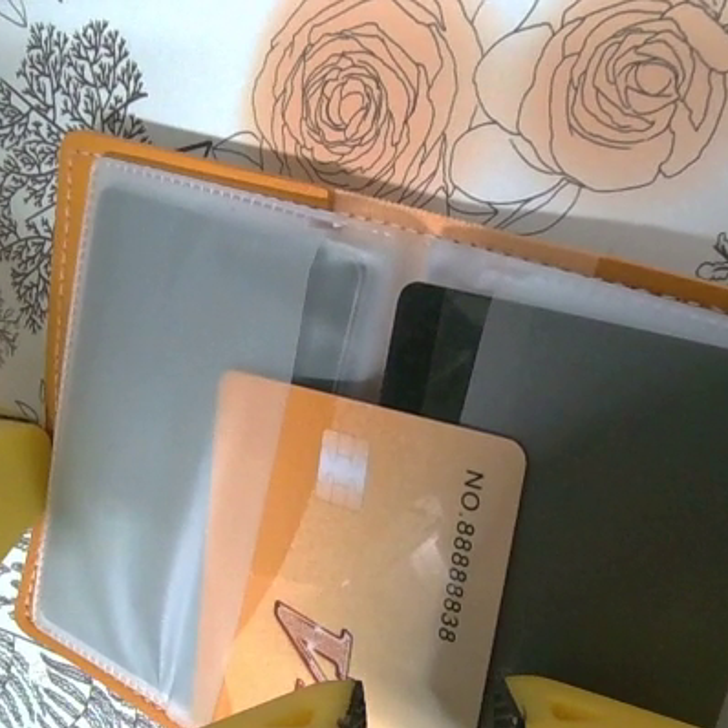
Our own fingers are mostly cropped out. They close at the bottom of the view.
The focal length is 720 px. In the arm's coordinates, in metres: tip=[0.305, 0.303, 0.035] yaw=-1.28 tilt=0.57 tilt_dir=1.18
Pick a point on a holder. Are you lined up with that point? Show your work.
Holder: at (79, 183)
Where the gripper would land: (451, 691)
Error right in the image: about -0.075 m
Error up in the image: about 0.079 m
Image right, in the arm's axes = (cos(yaw), sin(yaw)) = (cos(-1.28), sin(-1.28)) = (0.287, -0.958)
Image up, in the arm's axes = (-sin(yaw), cos(yaw)) = (0.958, 0.287)
Move = error right * image right + error up * image up = -0.075 * (0.287, -0.958) + 0.079 * (0.958, 0.287) = (0.054, 0.095) m
Target = tip + move = (0.305, 0.303) + (0.054, 0.095) = (0.359, 0.398) m
Length of the move = sqrt(0.054^2 + 0.095^2) = 0.109 m
Lined up (within 0.02 m)? 0.109 >= 0.02, so no
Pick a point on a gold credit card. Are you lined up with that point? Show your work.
Gold credit card: at (363, 531)
Where the gripper would land: (451, 691)
Error right in the image: about -0.015 m
Error up in the image: about 0.021 m
Image right, in the arm's axes = (cos(yaw), sin(yaw)) = (cos(-1.28), sin(-1.28)) = (0.287, -0.958)
Image up, in the arm's axes = (-sin(yaw), cos(yaw)) = (0.958, 0.287)
Move = error right * image right + error up * image up = -0.015 * (0.287, -0.958) + 0.021 * (0.958, 0.287) = (0.016, 0.020) m
Target = tip + move = (0.305, 0.303) + (0.016, 0.020) = (0.321, 0.323) m
Length of the move = sqrt(0.016^2 + 0.020^2) = 0.026 m
Lined up (within 0.02 m)? 0.026 >= 0.02, so no
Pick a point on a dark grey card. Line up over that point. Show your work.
Dark grey card: at (637, 531)
Where the gripper would land: (451, 691)
Error right in the image: about 0.025 m
Error up in the image: about 0.025 m
Image right, in the arm's axes = (cos(yaw), sin(yaw)) = (cos(-1.28), sin(-1.28)) = (0.287, -0.958)
Image up, in the arm's axes = (-sin(yaw), cos(yaw)) = (0.958, 0.287)
Move = error right * image right + error up * image up = 0.025 * (0.287, -0.958) + 0.025 * (0.958, 0.287) = (0.031, -0.017) m
Target = tip + move = (0.305, 0.303) + (0.031, -0.017) = (0.336, 0.286) m
Length of the move = sqrt(0.031^2 + (-0.017)^2) = 0.035 m
Already lined up (within 0.02 m)? 0.035 >= 0.02, so no
